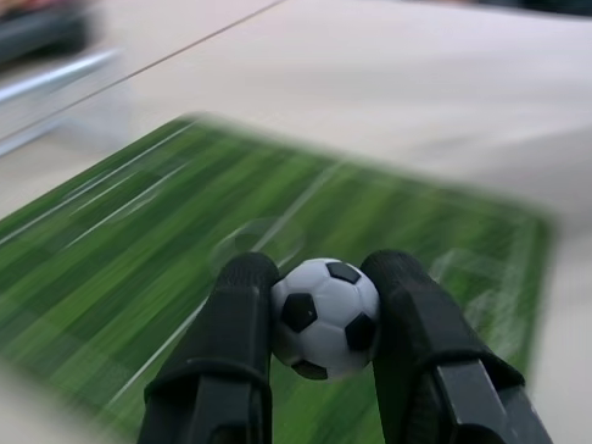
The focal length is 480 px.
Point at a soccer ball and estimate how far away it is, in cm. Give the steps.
Position in the image: (323, 317)
Opposite edges: (325, 259), (325, 378)
Size in pixels = 378 − 259 = 119 px
Real size ≈ 2.1 cm
Distance = focal length × real size ÷ size in pixels = 480 × 2.1 ÷ 119 = 8.5 cm
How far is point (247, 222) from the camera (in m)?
0.24
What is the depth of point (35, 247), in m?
0.22
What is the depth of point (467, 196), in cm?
25.2
